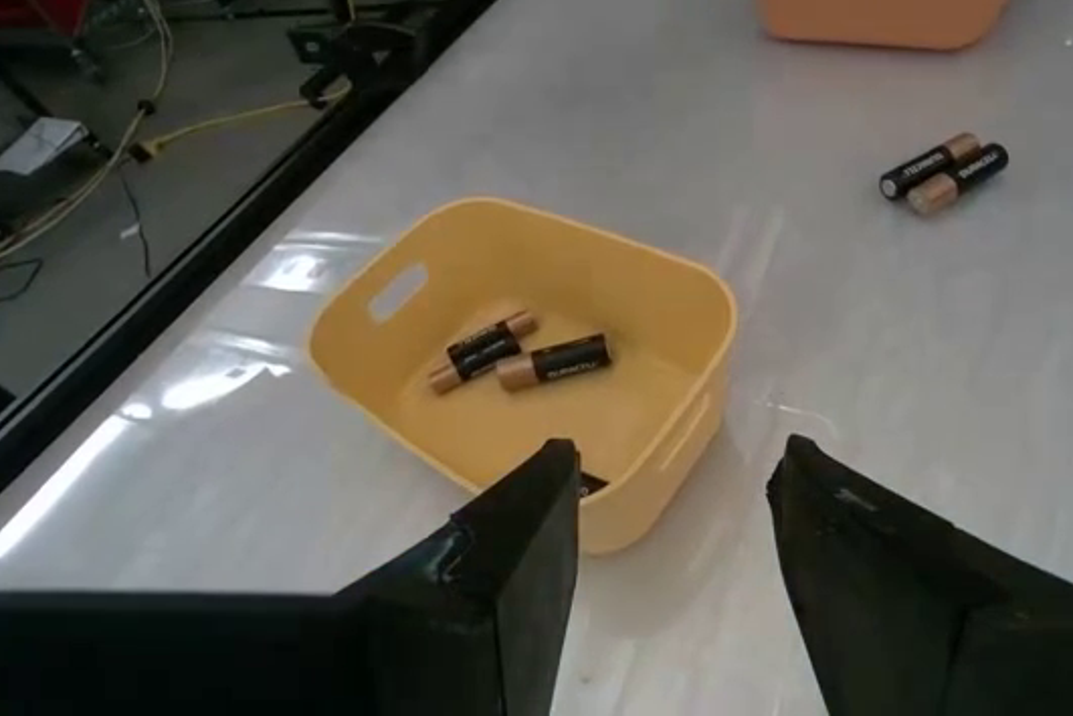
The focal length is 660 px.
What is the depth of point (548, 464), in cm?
9.4
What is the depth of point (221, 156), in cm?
258.9
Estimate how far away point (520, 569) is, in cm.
6.6
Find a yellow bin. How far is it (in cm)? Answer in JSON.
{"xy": [494, 259], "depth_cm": 30.3}
